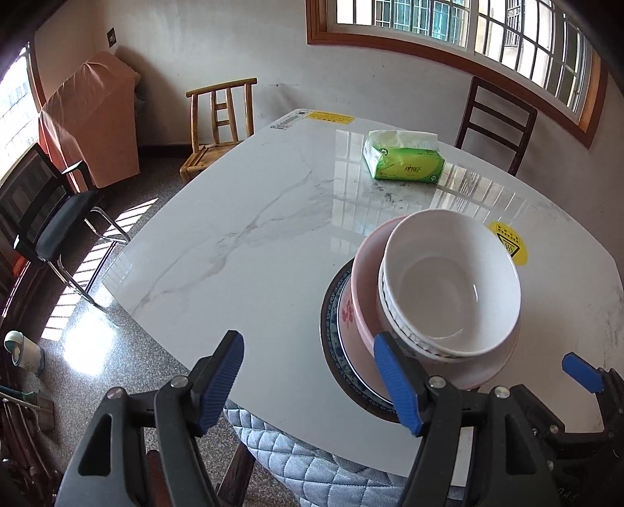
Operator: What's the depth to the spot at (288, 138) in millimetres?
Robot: around 506 millimetres
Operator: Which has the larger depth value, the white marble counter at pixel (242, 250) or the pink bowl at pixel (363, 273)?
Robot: the white marble counter
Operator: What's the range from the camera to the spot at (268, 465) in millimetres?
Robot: around 340 millimetres
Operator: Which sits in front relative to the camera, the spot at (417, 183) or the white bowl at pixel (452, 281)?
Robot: the white bowl at pixel (452, 281)
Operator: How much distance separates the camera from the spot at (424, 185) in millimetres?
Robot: around 393 millimetres
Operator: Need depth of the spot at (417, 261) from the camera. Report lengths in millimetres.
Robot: around 188 millimetres
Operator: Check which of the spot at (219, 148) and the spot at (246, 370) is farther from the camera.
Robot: the spot at (219, 148)
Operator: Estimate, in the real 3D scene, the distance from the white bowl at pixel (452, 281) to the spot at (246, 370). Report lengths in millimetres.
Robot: around 218 millimetres
